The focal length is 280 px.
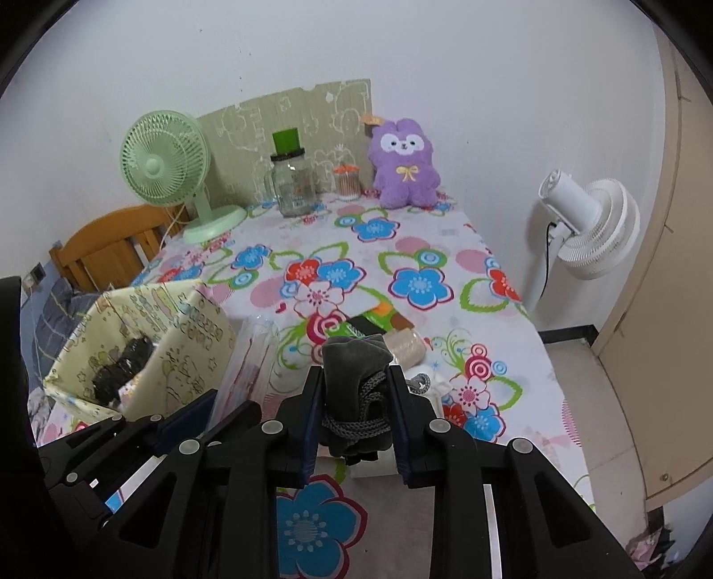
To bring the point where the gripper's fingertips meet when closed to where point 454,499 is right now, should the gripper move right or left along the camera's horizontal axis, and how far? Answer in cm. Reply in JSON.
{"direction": "right", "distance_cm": 2.2}

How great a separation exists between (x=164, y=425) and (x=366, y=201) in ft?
1.838

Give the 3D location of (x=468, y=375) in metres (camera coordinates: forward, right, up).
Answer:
(0.233, 0.106, -0.065)

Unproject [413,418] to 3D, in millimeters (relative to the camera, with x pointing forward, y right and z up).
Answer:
(84, 20, -38)

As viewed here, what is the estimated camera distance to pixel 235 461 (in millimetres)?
61

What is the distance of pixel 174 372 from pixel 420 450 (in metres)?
0.189

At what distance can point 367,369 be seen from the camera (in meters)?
0.104

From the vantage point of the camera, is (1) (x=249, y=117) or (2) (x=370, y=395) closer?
(2) (x=370, y=395)

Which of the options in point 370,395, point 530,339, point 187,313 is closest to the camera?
point 370,395

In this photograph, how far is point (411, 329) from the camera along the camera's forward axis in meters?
0.231

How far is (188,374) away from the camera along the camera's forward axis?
191 mm

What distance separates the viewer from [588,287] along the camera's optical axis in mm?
821

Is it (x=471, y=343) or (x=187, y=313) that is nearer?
(x=187, y=313)

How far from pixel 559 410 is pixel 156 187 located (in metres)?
0.703

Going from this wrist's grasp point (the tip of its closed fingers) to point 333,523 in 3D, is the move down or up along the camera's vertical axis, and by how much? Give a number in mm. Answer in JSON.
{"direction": "down", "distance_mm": 120}

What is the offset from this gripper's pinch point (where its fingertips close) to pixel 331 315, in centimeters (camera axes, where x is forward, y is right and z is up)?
(18.5, -2.7, 2.5)

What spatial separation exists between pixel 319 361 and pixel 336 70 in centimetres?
60.6

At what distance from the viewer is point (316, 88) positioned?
1.557 ft

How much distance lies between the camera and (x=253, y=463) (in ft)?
0.202

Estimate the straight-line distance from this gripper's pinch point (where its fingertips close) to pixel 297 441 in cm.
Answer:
5.8

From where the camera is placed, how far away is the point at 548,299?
2.883 ft

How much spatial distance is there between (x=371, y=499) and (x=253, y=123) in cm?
73.1

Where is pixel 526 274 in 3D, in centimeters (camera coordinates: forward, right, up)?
(78.8, 57.8, 10.5)

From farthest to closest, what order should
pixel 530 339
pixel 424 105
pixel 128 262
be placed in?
pixel 128 262
pixel 424 105
pixel 530 339

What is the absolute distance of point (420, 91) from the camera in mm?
470

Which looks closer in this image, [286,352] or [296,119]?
[286,352]

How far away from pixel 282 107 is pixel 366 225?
1.218 feet
